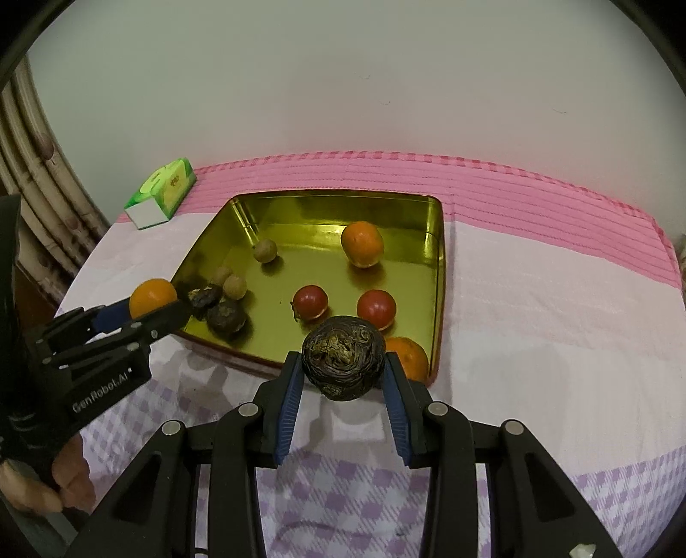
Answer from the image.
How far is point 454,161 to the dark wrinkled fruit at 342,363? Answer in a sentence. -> I get 0.367 metres.
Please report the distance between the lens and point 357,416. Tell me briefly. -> Roughly 0.177 metres from the viewpoint.
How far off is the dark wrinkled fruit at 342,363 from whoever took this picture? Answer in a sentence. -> It's 0.107 metres away.
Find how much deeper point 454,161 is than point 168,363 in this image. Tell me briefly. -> Something like 0.117 metres.
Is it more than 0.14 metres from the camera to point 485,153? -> Yes.
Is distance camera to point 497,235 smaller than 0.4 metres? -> Yes.
